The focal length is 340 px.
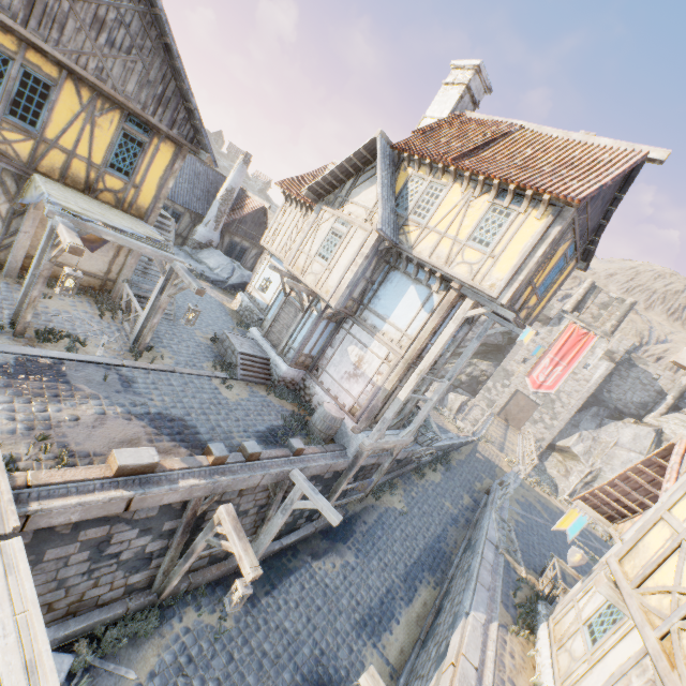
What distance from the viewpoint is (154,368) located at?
999 cm

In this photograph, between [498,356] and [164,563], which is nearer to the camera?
[164,563]

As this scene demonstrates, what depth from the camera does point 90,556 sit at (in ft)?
20.9

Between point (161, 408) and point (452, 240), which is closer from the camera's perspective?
point (161, 408)

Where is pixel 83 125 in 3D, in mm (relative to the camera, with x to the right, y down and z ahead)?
(-7164, -5982, 9453)

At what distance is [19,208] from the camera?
9234mm

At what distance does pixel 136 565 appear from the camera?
7.22 metres

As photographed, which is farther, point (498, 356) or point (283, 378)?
point (498, 356)

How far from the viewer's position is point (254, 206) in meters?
25.1

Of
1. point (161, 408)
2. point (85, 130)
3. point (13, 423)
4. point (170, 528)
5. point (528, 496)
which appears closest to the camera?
point (13, 423)

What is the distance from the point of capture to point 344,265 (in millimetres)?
12562

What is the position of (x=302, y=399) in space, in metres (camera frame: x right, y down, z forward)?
(-1.61, 2.25, 13.71)

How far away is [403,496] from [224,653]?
9888mm

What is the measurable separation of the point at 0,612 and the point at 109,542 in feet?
9.52

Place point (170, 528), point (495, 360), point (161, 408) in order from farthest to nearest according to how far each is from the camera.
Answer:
point (495, 360) > point (161, 408) > point (170, 528)

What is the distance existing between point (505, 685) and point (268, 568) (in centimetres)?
643

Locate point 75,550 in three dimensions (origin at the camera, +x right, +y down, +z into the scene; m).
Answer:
(-4.75, 3.68, 6.09)

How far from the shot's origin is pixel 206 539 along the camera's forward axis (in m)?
7.19

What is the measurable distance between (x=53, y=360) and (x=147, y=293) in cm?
611

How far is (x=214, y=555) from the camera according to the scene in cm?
897

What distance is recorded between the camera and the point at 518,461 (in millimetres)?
25219

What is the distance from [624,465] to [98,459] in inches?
1745

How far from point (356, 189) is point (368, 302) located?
4.55 metres
